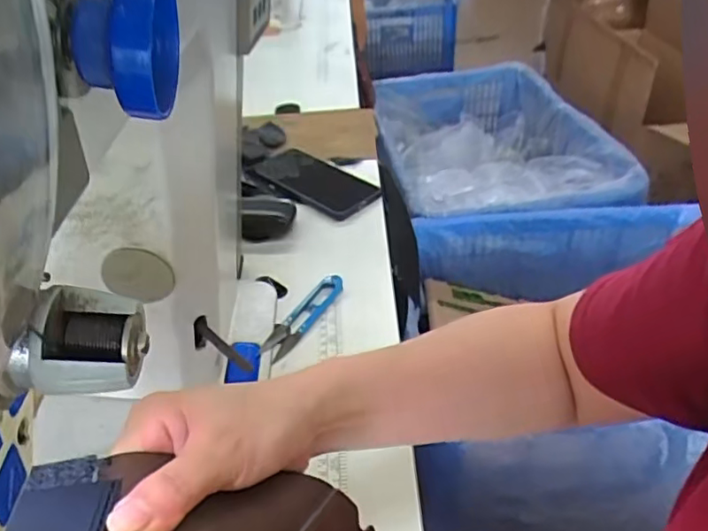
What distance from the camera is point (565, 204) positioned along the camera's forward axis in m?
1.089

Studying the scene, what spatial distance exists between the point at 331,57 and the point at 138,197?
1.290m

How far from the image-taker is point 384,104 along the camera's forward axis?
179.8cm

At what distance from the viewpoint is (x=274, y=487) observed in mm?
284

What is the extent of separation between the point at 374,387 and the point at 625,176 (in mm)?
952

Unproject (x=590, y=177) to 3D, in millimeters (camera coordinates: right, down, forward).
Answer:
(472, -176, 1203)

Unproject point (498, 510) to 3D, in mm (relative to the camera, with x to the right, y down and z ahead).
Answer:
(179, 304, 739)

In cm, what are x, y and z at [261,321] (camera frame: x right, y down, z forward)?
(-8.9, 5.4, 55.6)

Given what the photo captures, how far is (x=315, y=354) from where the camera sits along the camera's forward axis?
0.534 meters

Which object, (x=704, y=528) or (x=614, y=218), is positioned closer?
(x=704, y=528)

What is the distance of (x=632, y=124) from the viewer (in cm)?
150.5

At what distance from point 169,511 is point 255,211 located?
18.96 inches

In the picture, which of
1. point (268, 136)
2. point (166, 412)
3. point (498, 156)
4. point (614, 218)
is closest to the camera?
point (166, 412)

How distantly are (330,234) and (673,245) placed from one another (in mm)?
405

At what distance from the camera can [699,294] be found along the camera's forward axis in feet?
0.922

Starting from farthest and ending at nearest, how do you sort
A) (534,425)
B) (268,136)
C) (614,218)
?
(614,218), (268,136), (534,425)

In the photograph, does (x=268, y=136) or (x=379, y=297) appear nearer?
(x=379, y=297)

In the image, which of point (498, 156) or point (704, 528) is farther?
point (498, 156)

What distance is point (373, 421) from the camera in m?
0.339

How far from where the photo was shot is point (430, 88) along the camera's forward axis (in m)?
2.046

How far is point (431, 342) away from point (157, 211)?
19.3 centimetres

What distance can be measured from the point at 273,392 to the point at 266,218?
1.337 feet

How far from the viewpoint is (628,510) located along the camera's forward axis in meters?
0.680
